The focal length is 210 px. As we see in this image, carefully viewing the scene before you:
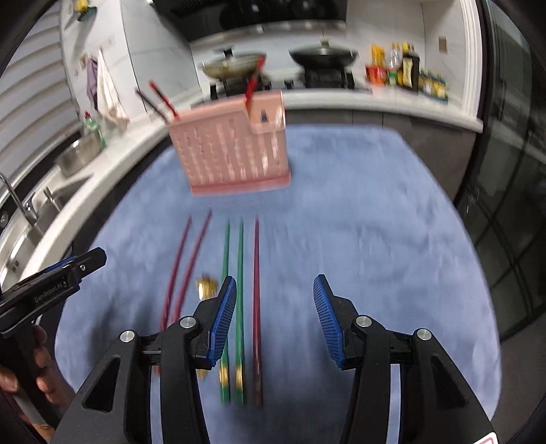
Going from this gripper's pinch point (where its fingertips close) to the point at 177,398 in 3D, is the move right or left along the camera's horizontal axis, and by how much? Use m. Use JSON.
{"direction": "left", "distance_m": 0.028}

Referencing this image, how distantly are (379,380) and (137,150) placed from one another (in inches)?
27.85

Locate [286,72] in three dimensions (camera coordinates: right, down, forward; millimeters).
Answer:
(70, -905, 976)

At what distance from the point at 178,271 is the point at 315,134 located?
16.94 inches

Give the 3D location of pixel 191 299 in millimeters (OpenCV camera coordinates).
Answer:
(-99, 83, 229)

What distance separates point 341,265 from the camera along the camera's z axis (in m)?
0.235

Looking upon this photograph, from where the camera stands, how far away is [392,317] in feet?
0.594

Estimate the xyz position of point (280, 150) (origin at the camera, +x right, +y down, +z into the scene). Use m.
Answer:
(0.009, -0.120, 0.306)

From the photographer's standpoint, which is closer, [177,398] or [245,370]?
[177,398]

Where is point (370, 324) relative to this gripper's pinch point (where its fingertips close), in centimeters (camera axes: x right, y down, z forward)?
(3.7, 0.1, -5.8)

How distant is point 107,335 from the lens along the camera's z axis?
0.196 m

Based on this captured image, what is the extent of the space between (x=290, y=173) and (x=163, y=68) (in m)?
0.955

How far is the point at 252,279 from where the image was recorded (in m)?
0.239

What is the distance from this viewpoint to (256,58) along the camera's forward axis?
27.72 inches

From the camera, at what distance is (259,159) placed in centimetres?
31.4

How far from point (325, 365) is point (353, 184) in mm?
275

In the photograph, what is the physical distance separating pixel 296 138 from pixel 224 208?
26.7 cm

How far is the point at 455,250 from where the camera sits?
0.706 ft

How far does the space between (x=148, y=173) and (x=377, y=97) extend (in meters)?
0.778

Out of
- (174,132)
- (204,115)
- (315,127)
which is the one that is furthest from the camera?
(315,127)

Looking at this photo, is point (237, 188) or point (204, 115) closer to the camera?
point (204, 115)

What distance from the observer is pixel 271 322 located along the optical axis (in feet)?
0.663

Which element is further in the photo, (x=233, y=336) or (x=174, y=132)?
(x=174, y=132)

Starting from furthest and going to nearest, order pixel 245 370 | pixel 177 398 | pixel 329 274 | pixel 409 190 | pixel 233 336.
pixel 409 190 → pixel 329 274 → pixel 233 336 → pixel 245 370 → pixel 177 398

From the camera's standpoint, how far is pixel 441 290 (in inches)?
7.29

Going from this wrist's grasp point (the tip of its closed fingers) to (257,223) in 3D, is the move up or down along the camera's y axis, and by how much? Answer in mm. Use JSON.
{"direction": "up", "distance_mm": 46}

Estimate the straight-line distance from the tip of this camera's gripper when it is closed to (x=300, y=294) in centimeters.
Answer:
9.9
